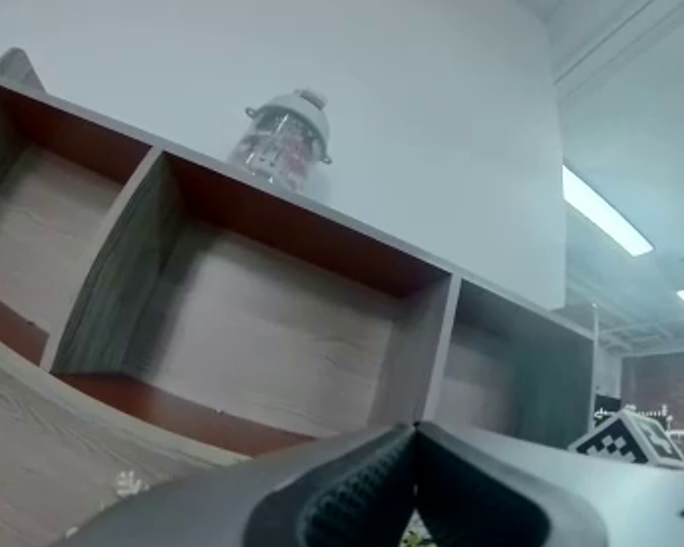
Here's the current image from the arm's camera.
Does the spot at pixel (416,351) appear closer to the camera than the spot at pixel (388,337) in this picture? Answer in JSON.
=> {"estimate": true}
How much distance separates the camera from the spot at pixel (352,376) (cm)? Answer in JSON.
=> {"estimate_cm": 36.0}
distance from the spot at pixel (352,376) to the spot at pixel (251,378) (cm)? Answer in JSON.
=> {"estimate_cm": 11.9}
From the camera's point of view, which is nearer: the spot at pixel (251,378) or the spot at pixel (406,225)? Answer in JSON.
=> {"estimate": "spot at pixel (251,378)"}
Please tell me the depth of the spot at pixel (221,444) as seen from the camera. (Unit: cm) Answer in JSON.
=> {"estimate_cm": 30.5}
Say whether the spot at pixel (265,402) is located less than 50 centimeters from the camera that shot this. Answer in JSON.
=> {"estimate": true}
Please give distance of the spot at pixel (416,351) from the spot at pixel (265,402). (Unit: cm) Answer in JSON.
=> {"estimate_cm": 18.0}
